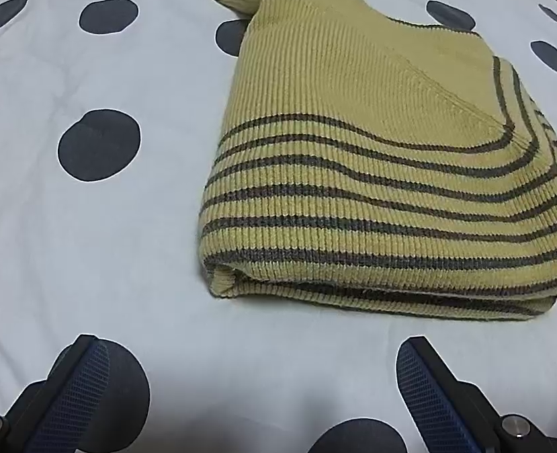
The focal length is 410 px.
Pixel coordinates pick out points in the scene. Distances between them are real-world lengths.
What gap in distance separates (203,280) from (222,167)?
0.062m

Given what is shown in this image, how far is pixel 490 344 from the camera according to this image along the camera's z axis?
0.716 feet

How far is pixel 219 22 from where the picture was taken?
1.114 feet

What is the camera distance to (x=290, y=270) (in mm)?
187

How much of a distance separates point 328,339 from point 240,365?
4.8 centimetres

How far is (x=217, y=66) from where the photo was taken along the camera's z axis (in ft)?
1.009

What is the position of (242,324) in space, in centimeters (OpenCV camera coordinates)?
(-1.9, 5.1, 21.0)

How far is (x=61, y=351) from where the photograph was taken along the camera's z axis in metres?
0.188

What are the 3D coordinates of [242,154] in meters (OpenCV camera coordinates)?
(-0.019, -0.039, 0.219)

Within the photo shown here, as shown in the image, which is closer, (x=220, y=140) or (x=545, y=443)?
(x=545, y=443)

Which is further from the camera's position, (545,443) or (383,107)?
(383,107)

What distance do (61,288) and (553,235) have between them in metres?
0.282

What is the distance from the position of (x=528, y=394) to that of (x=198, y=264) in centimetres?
21.4

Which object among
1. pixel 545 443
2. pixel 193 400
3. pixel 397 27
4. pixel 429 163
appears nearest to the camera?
pixel 545 443

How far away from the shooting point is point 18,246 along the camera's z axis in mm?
212

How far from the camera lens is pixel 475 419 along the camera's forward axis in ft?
0.257

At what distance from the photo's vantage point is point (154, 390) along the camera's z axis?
0.614ft

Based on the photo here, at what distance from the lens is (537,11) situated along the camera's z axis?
1.572ft

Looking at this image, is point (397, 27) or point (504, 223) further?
point (397, 27)

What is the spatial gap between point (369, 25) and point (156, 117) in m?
0.175

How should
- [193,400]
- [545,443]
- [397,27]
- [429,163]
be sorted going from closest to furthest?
[545,443], [193,400], [429,163], [397,27]

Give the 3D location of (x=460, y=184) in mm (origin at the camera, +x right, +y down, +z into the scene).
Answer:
(107, -24, 225)

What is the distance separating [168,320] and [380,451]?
130mm
